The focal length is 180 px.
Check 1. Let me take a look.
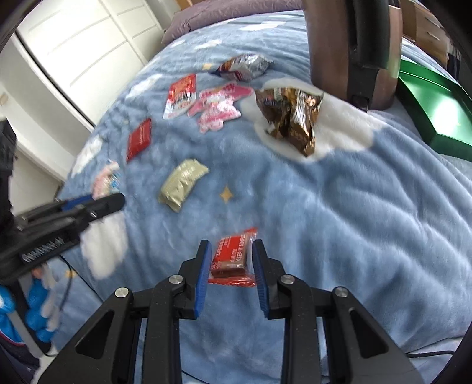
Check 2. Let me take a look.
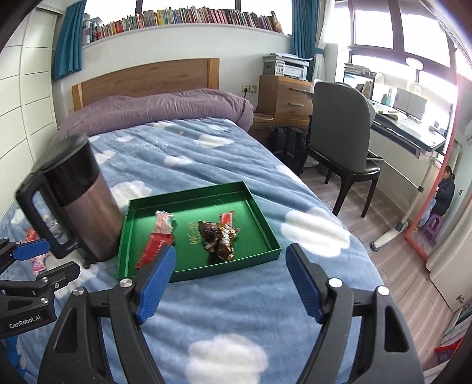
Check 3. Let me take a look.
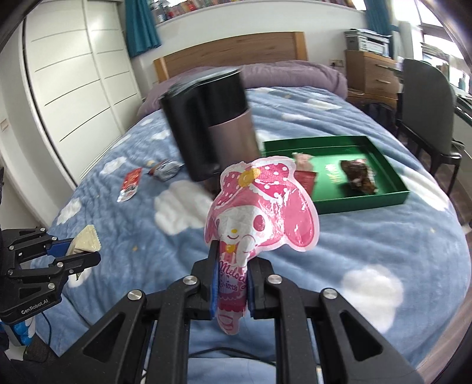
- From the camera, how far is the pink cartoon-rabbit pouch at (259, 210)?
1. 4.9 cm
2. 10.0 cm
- 2. 10.0 cm
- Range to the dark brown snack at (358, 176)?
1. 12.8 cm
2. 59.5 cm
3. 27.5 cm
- 3. 27.5 cm
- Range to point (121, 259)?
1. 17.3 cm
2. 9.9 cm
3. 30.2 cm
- 3. 30.2 cm
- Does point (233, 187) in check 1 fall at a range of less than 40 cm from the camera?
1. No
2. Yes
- 2. Yes
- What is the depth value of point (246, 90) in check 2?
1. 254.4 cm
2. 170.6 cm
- 2. 170.6 cm
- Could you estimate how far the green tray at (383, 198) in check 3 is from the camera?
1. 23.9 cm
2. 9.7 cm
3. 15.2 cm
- 1. 23.9 cm
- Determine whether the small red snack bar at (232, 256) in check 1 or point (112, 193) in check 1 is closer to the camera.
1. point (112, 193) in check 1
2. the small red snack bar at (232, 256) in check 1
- 2. the small red snack bar at (232, 256) in check 1
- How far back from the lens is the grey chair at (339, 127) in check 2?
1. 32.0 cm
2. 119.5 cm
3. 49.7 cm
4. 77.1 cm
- 4. 77.1 cm
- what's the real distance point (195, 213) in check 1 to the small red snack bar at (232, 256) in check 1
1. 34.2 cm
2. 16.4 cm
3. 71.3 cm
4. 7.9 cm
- 4. 7.9 cm
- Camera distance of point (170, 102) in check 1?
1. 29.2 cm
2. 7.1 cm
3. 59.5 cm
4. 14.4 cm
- 1. 29.2 cm
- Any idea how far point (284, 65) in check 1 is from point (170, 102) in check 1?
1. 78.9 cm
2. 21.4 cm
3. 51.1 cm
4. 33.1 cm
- 2. 21.4 cm
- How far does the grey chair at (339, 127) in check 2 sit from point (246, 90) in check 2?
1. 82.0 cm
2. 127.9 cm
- 2. 127.9 cm
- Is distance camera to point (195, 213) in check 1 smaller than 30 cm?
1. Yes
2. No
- 1. Yes
